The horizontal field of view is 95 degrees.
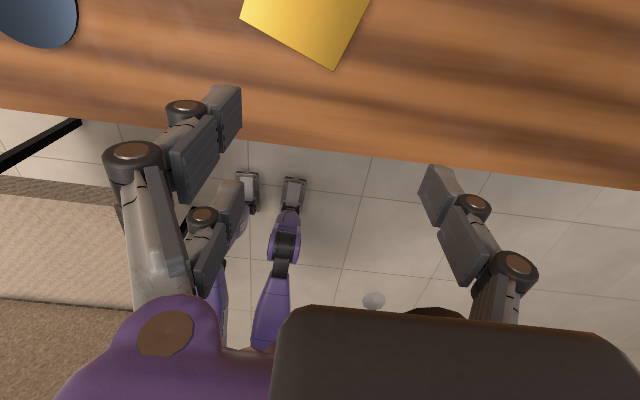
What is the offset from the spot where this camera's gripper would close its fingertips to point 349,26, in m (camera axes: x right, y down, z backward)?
(0.017, -0.132, -0.088)

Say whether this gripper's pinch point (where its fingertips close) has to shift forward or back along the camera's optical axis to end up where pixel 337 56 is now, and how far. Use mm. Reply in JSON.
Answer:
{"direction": "forward", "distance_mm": 102}

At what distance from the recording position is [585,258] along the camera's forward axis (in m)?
1.501

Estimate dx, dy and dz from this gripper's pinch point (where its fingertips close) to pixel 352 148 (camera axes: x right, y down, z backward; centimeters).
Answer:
(2.7, -4.4, -15.9)

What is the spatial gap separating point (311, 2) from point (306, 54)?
0.038 m

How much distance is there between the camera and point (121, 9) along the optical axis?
0.242 meters

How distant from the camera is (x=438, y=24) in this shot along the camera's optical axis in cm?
24.2

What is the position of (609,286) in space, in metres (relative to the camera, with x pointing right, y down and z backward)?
(1.611, 0.481, -1.630)

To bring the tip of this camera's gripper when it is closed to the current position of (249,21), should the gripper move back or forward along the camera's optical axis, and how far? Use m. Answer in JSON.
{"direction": "forward", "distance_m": 0.088}

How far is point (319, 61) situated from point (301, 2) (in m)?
0.046

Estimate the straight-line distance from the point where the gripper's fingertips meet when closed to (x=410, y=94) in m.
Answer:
0.170

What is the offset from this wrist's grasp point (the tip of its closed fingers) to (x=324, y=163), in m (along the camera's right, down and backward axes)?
(0.011, -0.139, -1.054)

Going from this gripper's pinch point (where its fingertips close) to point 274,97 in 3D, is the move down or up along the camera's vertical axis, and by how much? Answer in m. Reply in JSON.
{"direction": "up", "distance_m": 0.088}

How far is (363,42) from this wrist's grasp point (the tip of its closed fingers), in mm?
161

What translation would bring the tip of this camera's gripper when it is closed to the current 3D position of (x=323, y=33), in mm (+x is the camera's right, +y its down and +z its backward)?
(-5, -128, -92)

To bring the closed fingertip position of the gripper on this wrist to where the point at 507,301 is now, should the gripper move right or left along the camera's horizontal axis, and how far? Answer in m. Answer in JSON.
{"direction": "right", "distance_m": 0.051}

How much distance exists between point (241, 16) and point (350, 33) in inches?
3.57

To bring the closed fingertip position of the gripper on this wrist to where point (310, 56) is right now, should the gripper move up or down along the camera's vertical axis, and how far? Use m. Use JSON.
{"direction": "up", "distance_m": 0.115}

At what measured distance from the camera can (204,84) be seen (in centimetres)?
27.6

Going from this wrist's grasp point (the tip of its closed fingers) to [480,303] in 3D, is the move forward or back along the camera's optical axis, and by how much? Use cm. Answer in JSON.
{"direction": "back", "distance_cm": 5.3}
